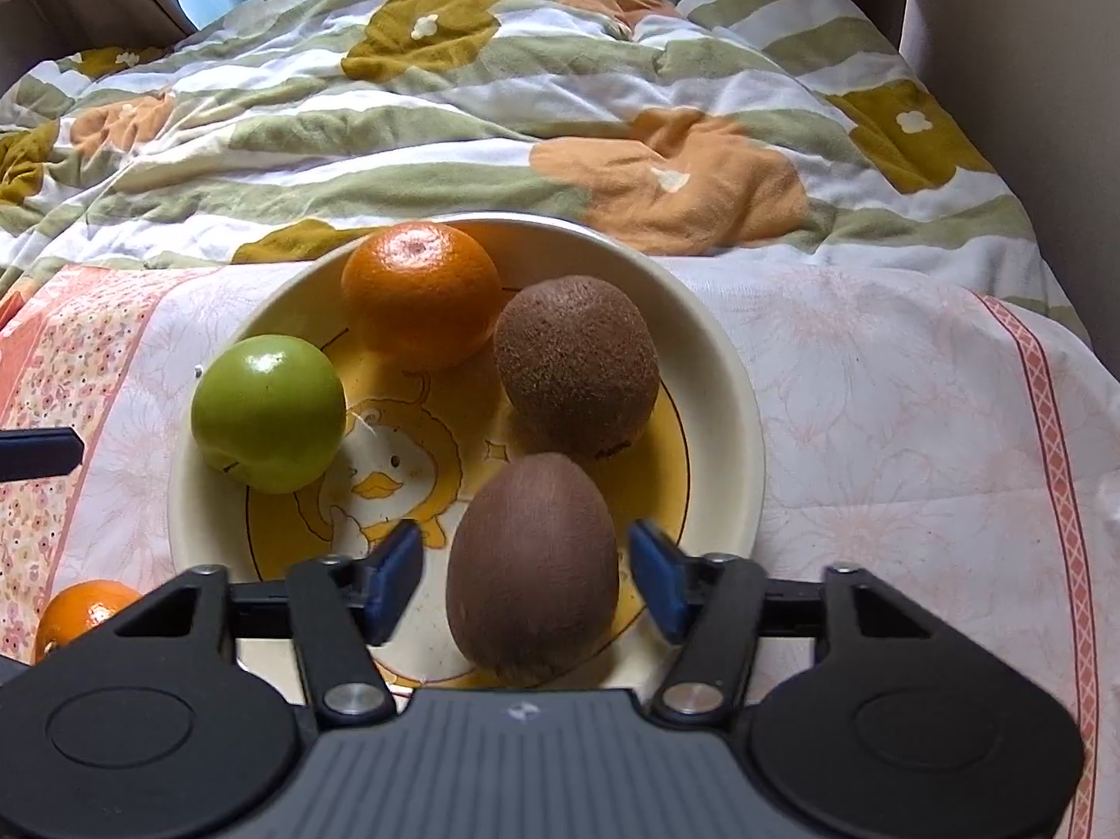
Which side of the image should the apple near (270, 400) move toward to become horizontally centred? right
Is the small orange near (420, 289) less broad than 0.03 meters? Nope.
